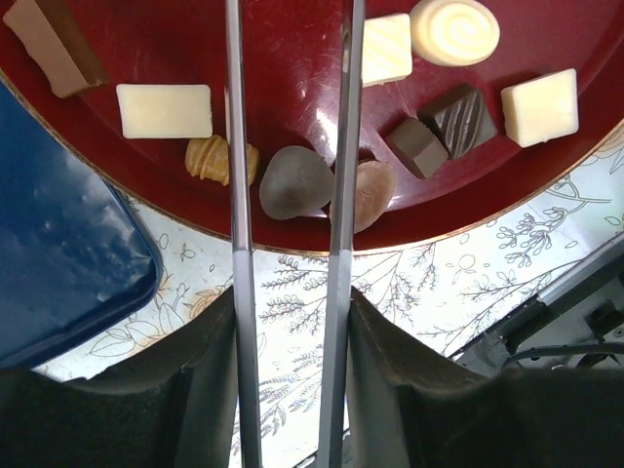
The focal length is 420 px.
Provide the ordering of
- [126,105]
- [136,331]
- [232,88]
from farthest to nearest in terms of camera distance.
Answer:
[136,331] > [126,105] > [232,88]

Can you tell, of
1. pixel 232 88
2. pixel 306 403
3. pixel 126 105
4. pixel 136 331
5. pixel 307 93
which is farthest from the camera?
pixel 306 403

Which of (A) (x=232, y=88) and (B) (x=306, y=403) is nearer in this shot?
(A) (x=232, y=88)

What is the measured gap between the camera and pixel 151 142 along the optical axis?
18.3 centimetres

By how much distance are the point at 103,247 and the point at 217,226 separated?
0.07 m

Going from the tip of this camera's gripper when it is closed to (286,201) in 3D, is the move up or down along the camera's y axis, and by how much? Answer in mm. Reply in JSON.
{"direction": "up", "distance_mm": 35}

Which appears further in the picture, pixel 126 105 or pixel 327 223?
pixel 327 223

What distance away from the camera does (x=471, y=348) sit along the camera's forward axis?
0.25 metres

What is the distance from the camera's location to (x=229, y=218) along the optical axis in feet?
0.61

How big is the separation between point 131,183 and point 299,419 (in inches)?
6.80

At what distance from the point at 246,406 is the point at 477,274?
0.17 metres

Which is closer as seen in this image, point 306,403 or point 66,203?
point 66,203

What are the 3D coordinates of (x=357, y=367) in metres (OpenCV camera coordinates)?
(0.008, 0.025, 0.078)

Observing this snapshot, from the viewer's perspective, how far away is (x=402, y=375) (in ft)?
0.23

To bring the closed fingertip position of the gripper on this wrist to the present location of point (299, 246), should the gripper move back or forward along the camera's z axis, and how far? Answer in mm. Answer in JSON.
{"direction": "forward", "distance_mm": 38}

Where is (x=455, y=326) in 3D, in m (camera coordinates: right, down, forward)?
(0.083, 0.053, 0.243)

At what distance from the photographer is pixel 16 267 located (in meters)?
0.20

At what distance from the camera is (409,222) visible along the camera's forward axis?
0.20m

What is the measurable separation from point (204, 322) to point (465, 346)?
0.19 metres

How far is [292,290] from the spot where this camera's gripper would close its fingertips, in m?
0.08

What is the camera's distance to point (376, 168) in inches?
7.20

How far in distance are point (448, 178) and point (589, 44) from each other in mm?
85

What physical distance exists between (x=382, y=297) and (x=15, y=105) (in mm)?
199

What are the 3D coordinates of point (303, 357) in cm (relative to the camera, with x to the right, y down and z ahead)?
(-0.5, 7.1, 24.0)

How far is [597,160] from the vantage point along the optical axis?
218 mm

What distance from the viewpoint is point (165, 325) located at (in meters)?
0.22

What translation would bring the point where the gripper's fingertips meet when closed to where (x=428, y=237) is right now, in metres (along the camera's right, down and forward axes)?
(0.059, -0.019, 0.043)
